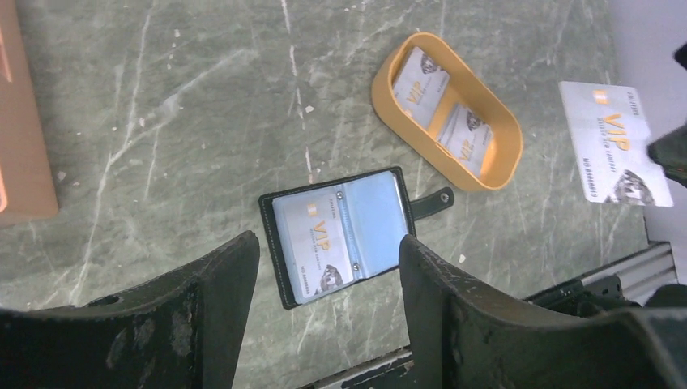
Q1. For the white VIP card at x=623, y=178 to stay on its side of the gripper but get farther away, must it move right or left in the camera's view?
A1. Right.

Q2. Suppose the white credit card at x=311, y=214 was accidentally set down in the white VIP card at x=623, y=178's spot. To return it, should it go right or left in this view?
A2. Left.

